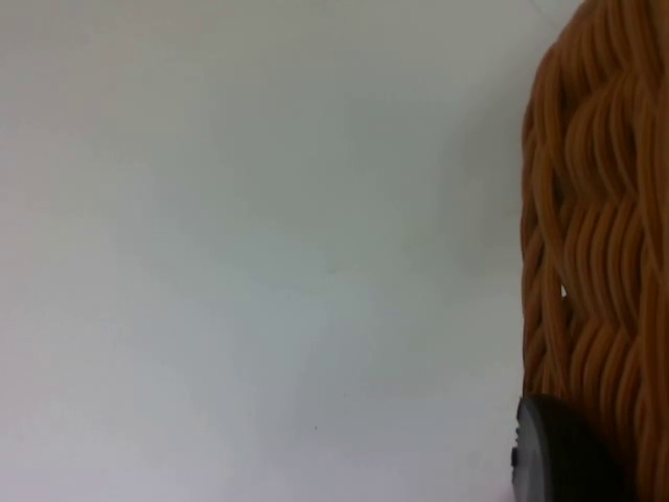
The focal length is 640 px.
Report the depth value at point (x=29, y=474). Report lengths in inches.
~10.3 inches

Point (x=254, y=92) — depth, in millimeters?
~301 millimeters

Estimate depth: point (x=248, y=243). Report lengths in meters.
~0.300 meters

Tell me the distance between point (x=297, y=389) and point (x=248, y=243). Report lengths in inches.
~3.0 inches

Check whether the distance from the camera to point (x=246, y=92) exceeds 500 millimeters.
no

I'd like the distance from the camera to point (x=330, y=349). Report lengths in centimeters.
~31.9 centimeters

